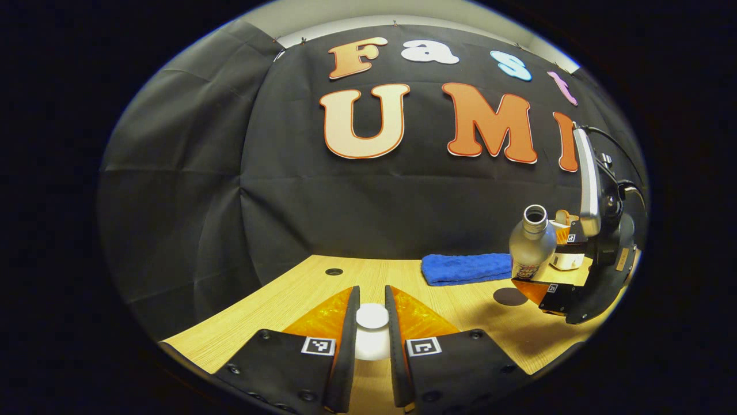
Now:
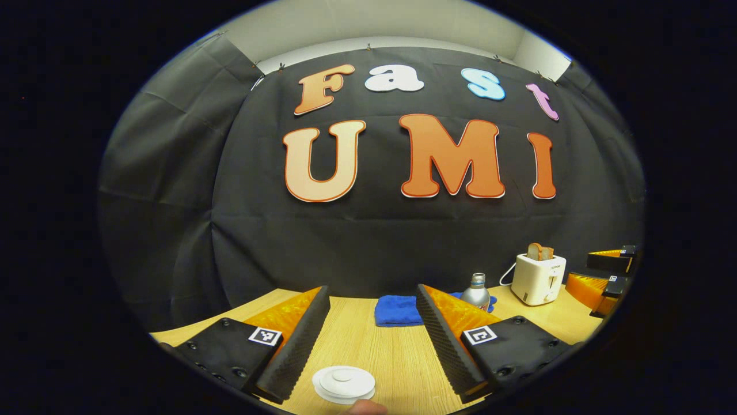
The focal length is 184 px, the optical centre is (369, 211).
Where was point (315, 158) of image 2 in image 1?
[357, 117]
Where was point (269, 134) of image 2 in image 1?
[302, 98]
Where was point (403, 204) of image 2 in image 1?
[449, 162]
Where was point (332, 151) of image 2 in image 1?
[376, 111]
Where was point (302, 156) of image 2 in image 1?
[343, 115]
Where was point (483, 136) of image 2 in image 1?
[517, 108]
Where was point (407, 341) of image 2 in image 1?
[464, 299]
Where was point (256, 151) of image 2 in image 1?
[290, 112]
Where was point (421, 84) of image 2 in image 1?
[456, 59]
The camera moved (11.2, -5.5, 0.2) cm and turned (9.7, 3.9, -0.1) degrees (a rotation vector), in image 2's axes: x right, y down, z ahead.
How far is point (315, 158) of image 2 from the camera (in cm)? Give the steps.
Match in image 1: (357, 117)
Lens distortion: too large to triangulate
Estimated depth ≈ 60.6 cm
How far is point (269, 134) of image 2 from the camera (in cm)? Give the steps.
Match in image 1: (302, 98)
Lens distortion: too large to triangulate
Estimated depth ≈ 61.2 cm
